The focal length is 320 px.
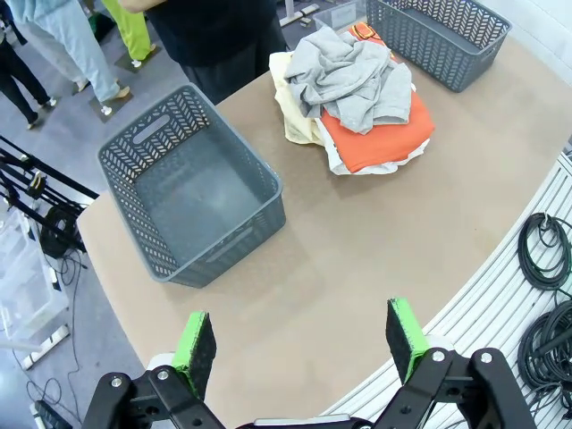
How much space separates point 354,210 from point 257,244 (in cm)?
17.2

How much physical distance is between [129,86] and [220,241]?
2.196 m

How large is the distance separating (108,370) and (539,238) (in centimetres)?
181.0

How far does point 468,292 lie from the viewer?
1.922 feet

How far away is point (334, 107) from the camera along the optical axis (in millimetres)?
487

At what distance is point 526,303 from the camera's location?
55.1 cm

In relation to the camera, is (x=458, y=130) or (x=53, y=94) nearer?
(x=458, y=130)

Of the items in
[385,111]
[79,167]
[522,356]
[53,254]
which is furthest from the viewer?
[79,167]

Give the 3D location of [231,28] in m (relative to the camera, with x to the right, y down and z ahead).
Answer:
(-0.144, -0.516, 0.782)

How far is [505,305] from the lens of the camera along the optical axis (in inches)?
22.09

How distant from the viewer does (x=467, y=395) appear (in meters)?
0.083

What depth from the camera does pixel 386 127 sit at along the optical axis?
47.7 centimetres

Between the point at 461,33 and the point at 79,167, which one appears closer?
the point at 461,33

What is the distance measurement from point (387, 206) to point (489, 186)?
21.0 cm

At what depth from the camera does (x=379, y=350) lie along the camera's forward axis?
1.483 ft

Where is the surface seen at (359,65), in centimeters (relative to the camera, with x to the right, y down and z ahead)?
(12.4, -24.5, 48.2)

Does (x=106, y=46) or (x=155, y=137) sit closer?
(x=155, y=137)

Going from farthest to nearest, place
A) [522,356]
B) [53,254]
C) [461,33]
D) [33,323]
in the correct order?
1. [53,254]
2. [33,323]
3. [461,33]
4. [522,356]

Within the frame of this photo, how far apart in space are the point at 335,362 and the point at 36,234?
6.821 ft

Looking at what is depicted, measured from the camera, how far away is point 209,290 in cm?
52.5

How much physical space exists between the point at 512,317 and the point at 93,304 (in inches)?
70.21

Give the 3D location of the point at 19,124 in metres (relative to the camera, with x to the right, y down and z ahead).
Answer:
(-2.531, -0.868, 2.252)

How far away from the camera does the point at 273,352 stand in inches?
18.67
